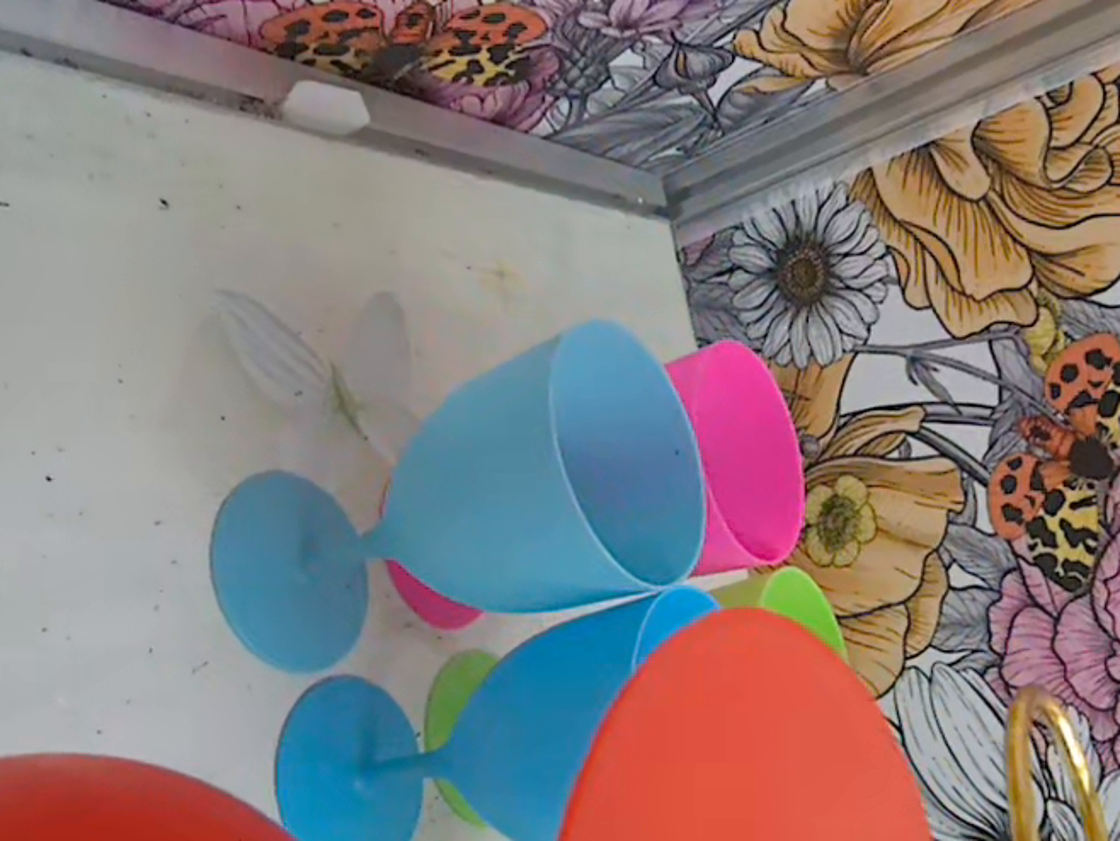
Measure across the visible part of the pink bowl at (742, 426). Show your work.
Physical span ≈ 8.4 cm
Edge pixels: (725, 343), (756, 567)
Span in the image = √((756 - 725)² + (567 - 343)²) = 226 px
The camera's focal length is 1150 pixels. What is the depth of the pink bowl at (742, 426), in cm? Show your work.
Depth = focal length · physical span / span in the image = 1150 · 8.4 / 226 = 42.7 cm
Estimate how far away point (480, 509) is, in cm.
35.6
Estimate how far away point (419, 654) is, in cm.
50.4
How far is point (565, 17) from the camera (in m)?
0.567
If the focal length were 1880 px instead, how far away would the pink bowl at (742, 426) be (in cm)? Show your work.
Depth = focal length · physical span / span in the image = 1880 · 8.4 / 226 = 69.9 cm
